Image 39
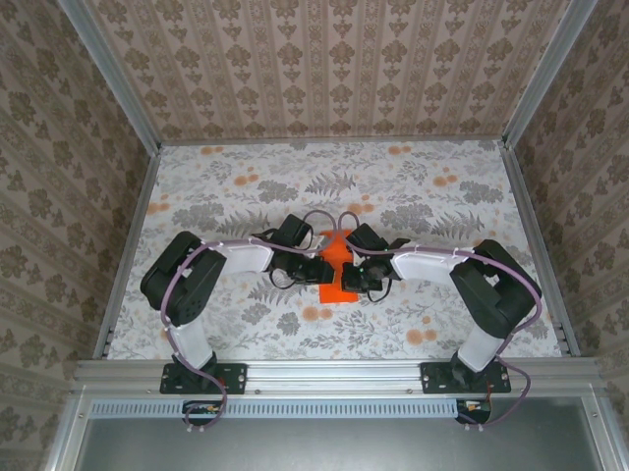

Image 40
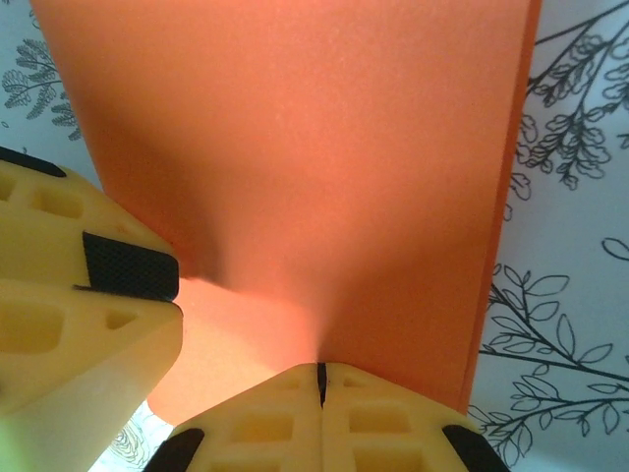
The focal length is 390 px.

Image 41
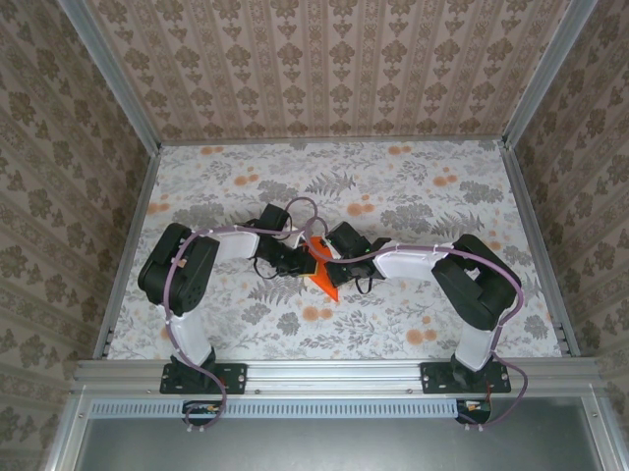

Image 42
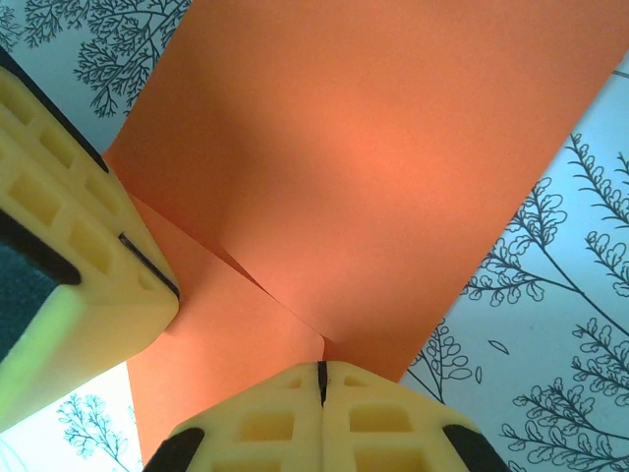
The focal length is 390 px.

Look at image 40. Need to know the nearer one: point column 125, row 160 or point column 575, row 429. point column 575, row 429
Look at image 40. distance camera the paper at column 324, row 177 3 in
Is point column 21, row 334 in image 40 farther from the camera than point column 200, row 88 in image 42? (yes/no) no
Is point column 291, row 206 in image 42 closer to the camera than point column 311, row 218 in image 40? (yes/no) no
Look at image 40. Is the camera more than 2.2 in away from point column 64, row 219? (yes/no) yes
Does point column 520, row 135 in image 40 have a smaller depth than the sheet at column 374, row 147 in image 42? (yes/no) yes
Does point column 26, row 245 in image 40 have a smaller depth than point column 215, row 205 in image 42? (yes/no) yes
